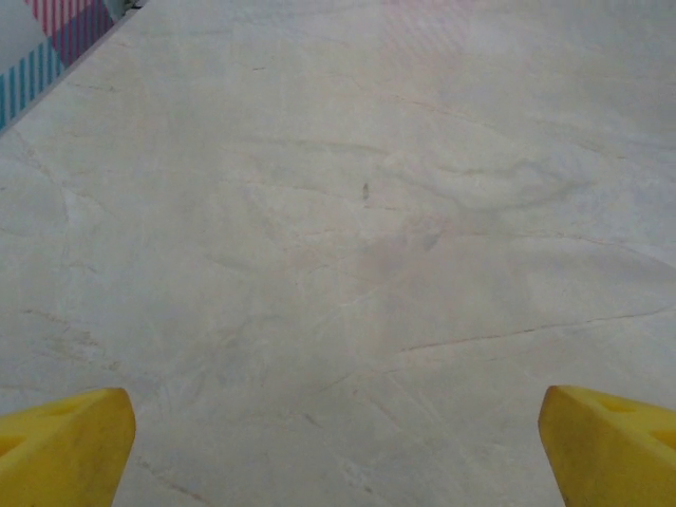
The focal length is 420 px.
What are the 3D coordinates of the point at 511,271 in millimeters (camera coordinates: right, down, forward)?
(73, 7, 168)

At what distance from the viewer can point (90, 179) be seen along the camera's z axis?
0.221m

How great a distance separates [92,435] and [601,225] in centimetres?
19.8

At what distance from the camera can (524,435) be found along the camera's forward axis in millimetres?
131

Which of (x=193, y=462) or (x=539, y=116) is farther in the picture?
(x=539, y=116)

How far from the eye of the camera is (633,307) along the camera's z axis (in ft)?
0.508

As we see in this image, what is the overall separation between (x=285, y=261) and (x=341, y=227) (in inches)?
1.18

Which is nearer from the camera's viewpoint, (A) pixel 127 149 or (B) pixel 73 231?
(B) pixel 73 231

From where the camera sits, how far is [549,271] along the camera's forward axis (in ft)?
0.547

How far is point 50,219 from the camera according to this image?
205 millimetres

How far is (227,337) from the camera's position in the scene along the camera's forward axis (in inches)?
6.25

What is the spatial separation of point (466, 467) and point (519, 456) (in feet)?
0.055

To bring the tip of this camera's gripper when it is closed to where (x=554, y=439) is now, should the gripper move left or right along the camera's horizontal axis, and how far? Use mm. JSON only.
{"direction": "right", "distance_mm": 48}

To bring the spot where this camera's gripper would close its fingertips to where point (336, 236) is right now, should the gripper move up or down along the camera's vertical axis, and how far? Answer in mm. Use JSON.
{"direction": "up", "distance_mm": 44}

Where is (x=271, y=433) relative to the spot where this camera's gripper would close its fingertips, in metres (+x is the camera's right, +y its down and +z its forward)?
(-0.021, 0.024, 0.044)

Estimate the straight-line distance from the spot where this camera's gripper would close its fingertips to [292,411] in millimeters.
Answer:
53

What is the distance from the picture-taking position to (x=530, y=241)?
17.6cm

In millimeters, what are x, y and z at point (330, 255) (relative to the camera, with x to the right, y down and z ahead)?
(-1, 0, 179)

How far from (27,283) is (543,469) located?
0.213 meters

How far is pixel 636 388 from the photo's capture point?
0.137m

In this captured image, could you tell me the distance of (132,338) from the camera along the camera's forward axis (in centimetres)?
16.1

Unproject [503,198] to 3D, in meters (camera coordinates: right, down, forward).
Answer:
(0.080, -0.026, 0.192)

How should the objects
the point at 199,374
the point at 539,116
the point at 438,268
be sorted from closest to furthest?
the point at 199,374, the point at 438,268, the point at 539,116

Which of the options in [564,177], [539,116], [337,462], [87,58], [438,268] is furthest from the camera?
[87,58]

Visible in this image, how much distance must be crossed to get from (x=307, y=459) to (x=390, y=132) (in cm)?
16.8

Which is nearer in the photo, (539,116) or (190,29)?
(539,116)

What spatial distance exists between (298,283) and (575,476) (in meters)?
0.114
